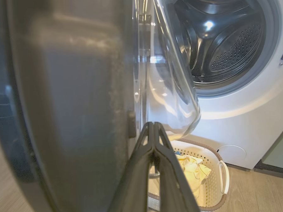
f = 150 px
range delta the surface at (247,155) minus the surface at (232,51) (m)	0.16
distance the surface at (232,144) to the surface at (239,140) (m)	0.03
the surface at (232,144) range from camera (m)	0.55
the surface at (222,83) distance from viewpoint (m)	0.45
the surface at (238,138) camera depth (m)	0.52
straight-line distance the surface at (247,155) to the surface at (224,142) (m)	0.11
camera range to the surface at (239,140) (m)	0.53
